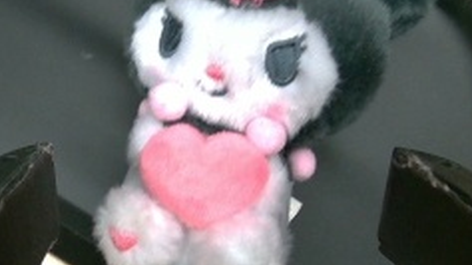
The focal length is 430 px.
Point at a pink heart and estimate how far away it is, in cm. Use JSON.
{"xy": [206, 170], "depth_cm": 10.6}
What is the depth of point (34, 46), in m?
0.159
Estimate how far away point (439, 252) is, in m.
0.079
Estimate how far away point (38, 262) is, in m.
0.090
